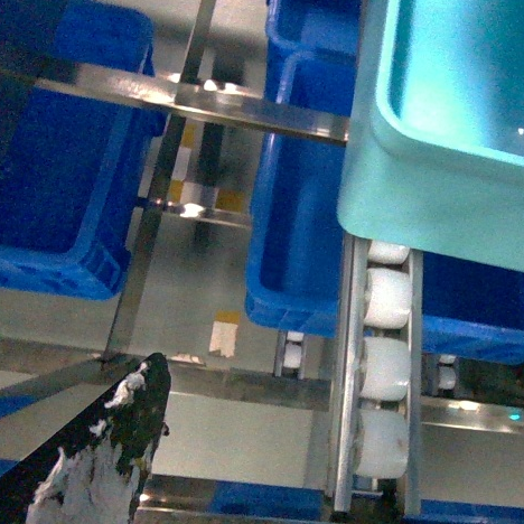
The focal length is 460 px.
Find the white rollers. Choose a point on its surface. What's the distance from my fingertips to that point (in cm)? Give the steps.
Where the fingertips would meet: pixel (358, 366), depth ~ 10.0 cm
White rollers: pixel (383, 368), depth ~ 22.2 cm
Forward = object depth - fingertip depth = 22.2 - 10.0 = 12.2 cm
Right of the fingertips ~ 2.3 cm
Down from the fingertips ~ 2.9 cm
Straight-line distance = sqrt(forward**2 + right**2 + down**2) = sqrt(12.2**2 + 2.3**2 + 2.9**2) = 12.7 cm
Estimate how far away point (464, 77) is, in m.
0.311
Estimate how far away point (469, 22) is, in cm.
30.7
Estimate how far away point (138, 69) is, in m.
0.537
